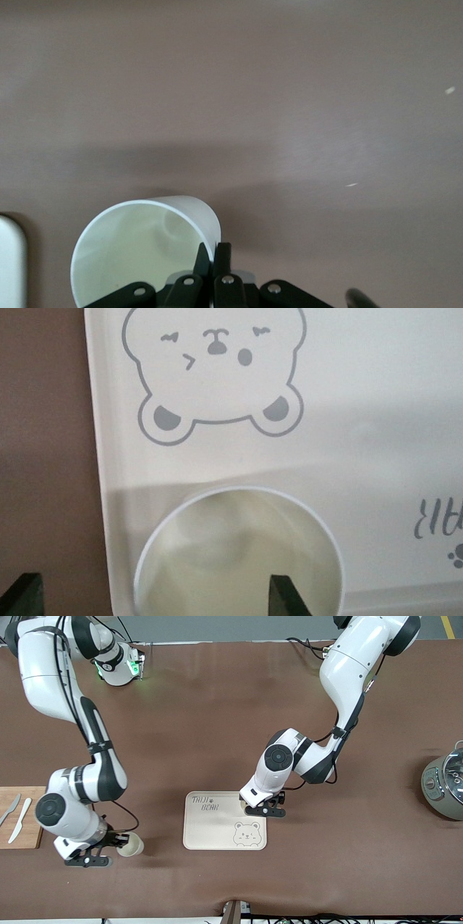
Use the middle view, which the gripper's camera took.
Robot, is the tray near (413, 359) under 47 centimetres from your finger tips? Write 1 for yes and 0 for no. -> 1
